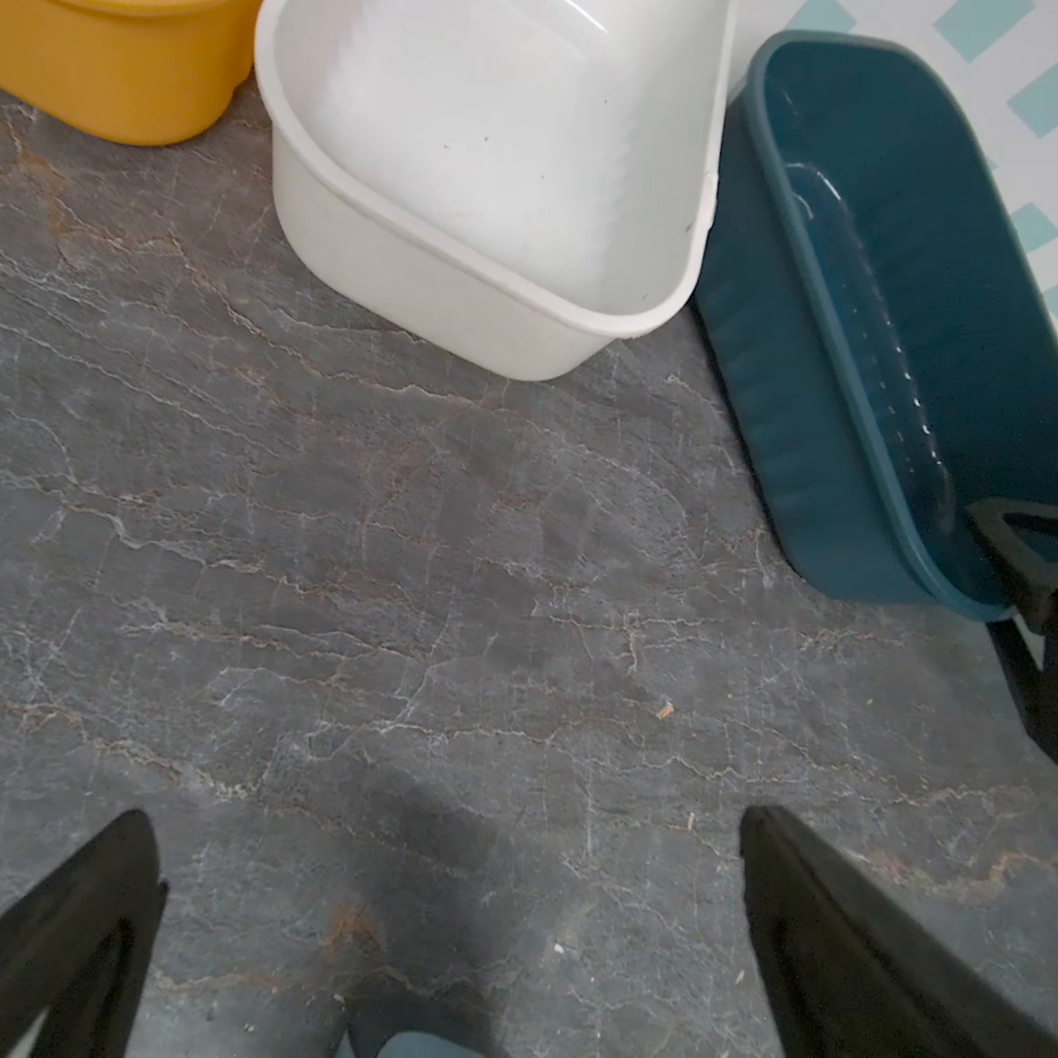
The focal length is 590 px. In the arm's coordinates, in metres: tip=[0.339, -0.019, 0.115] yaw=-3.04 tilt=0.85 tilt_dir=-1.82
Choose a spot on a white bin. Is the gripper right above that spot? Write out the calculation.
White bin: pixel (496, 163)
Where the gripper would land: (324, 783)
Gap right in the picture ≈ 0.066 m
Gap up in the picture ≈ 0.251 m
Picture right, in the arm's axes = (cos(yaw), sin(yaw)) = (cos(-3.04), sin(-3.04)) = (-0.995, -0.101)
Picture up, in the arm's axes = (-sin(yaw), cos(yaw)) = (0.101, -0.995)
Move = gap right × picture right + gap up × picture up = 0.066 × (-0.995, -0.101) + 0.251 × (0.101, -0.995) = (-0.040, -0.256) m
Target = tip + move = (0.339, -0.019) + (-0.040, -0.256) = (0.299, -0.275) m
Distance to move = √((-0.040)² + (-0.256)²) = 0.259 m
Lined up (within 0.02 m)? 0.259 ≥ 0.02, so no
